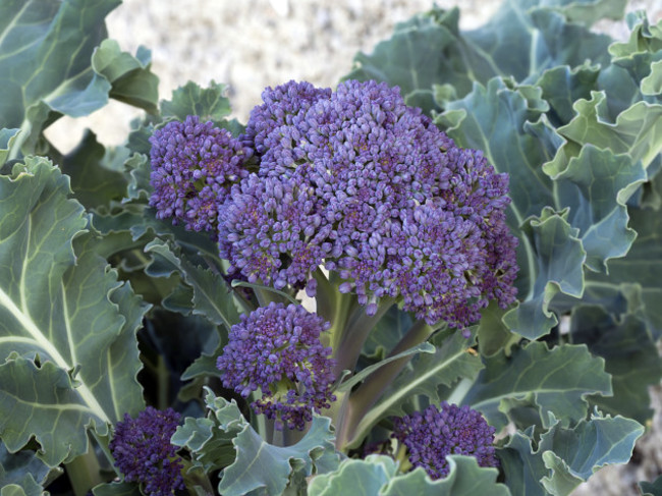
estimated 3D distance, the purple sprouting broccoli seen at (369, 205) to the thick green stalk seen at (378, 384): 7.6 cm
